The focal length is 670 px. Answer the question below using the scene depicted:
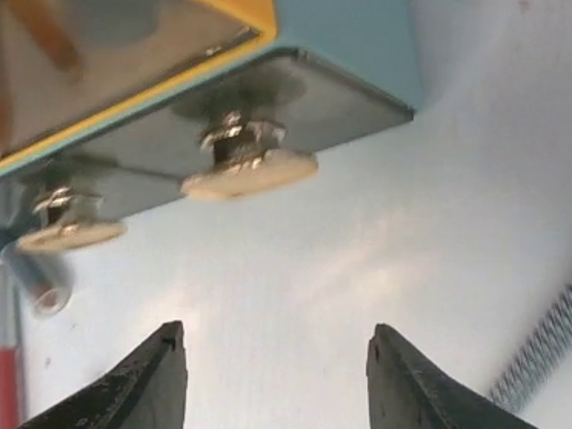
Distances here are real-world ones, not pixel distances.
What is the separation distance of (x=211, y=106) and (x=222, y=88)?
11mm

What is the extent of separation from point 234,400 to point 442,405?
5.89 inches

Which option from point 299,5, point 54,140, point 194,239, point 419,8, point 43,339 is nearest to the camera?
point 299,5

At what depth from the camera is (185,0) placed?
0.414 ft

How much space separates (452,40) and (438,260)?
0.214 ft

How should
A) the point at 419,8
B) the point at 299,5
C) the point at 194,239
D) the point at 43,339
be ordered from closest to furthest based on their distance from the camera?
the point at 299,5 → the point at 419,8 → the point at 194,239 → the point at 43,339

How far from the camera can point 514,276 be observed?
7.14 inches

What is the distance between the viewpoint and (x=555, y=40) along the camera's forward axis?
0.598 feet

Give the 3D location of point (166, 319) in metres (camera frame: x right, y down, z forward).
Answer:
(-0.047, 0.041, 0.259)

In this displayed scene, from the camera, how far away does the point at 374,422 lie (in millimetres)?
137

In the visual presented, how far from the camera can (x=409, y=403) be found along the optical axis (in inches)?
3.94

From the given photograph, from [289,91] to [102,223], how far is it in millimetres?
97

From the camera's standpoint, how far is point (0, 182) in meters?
0.204

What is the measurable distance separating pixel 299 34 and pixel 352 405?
0.381 feet

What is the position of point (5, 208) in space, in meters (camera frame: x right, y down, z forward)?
(-0.097, -0.002, 0.229)

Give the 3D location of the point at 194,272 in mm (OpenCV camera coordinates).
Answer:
(-35, 22, 252)

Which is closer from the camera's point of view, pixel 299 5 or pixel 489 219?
pixel 299 5

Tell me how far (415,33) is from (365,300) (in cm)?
8.4

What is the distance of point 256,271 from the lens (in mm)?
235

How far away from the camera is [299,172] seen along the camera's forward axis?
0.196 metres

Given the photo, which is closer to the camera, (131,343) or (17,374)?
(131,343)

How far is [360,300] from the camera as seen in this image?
209 millimetres

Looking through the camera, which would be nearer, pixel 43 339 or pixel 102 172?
pixel 102 172
